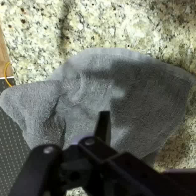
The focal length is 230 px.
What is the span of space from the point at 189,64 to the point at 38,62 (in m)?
0.30

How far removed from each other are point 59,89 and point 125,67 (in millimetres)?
127

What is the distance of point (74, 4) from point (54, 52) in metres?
0.09

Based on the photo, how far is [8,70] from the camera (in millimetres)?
1320

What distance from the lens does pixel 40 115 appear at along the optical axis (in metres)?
0.38

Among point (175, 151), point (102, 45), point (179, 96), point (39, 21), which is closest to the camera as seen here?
point (39, 21)

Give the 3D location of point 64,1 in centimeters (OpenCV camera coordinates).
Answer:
(-5.3, -15.6, 38.4)

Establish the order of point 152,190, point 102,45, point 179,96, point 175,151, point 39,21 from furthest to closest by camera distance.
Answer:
point 175,151, point 179,96, point 102,45, point 39,21, point 152,190

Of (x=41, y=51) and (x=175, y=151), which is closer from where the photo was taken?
(x=41, y=51)

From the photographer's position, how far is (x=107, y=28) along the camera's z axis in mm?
412

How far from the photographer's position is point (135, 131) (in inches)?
18.93

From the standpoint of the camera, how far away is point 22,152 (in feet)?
5.17

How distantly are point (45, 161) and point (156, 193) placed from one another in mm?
51

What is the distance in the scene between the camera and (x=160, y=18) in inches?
16.36

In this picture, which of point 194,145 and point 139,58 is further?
point 194,145

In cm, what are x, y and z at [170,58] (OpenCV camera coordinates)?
(14.7, -8.0, 45.6)

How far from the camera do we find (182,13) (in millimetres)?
415

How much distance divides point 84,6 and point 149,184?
36.4 cm

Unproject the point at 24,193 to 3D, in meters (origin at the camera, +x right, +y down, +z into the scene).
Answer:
(-0.025, 0.034, 0.086)

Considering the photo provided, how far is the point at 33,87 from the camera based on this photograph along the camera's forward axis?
0.38 m

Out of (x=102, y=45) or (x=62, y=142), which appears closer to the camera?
(x=102, y=45)

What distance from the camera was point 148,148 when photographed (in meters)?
0.52

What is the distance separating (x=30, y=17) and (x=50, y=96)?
0.13 m
